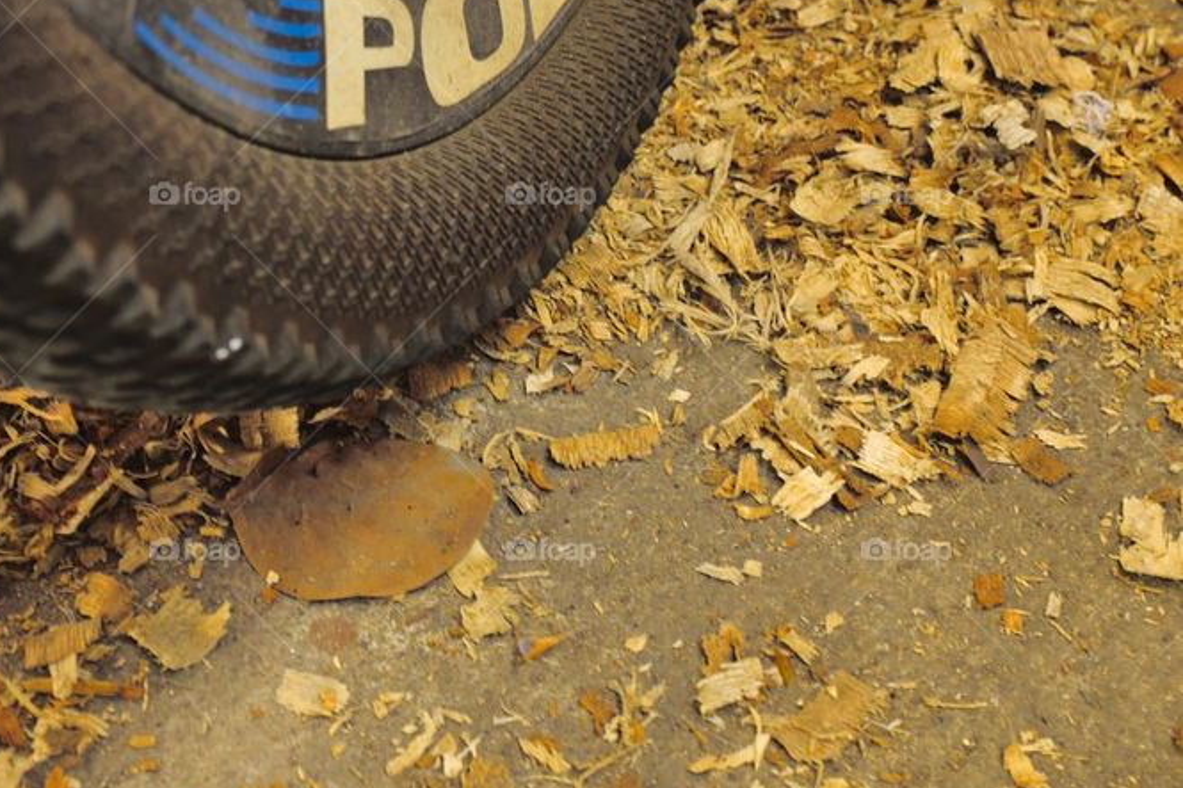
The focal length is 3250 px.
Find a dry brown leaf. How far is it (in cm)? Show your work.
Position in the image: (362, 518)
Edges: (237, 530), (490, 502)
Apparent size = √((490 − 237)² + (530 − 502)²) = 255 px
Physical size ≈ 5.9 cm
Depth = focal length × physical size ÷ apparent size = 3250 × 5.9 ÷ 255 = 75.2 cm
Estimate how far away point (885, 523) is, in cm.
75.3
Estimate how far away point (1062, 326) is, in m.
0.795
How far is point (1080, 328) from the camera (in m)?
0.794
